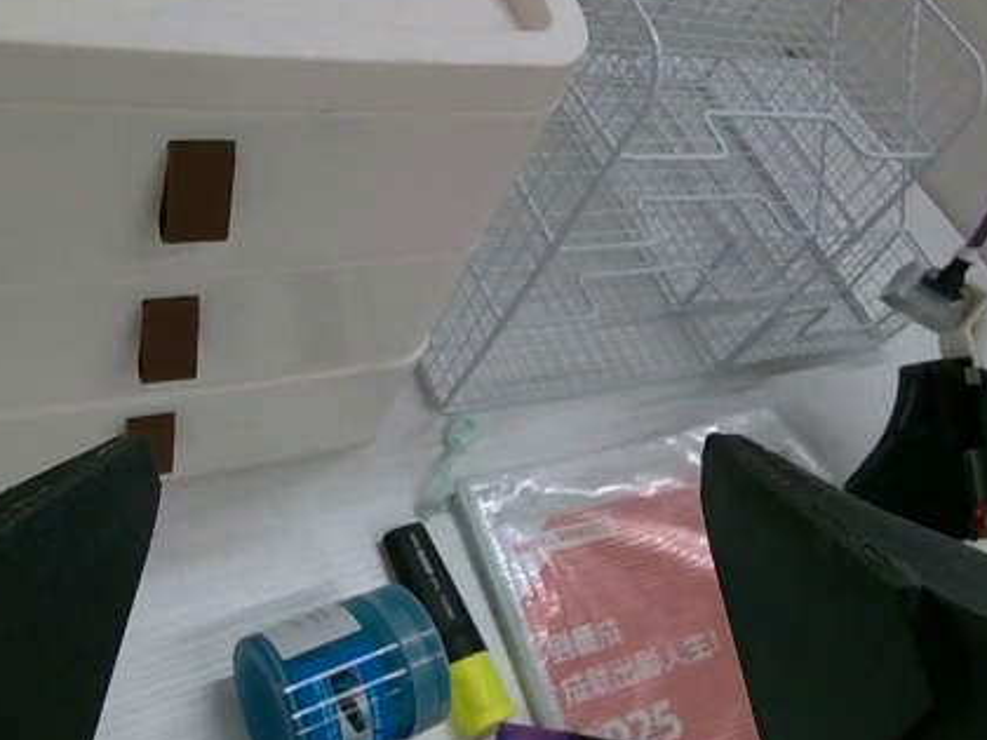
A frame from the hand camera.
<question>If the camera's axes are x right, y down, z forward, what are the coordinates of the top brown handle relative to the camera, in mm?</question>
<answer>-76, -57, 276</answer>
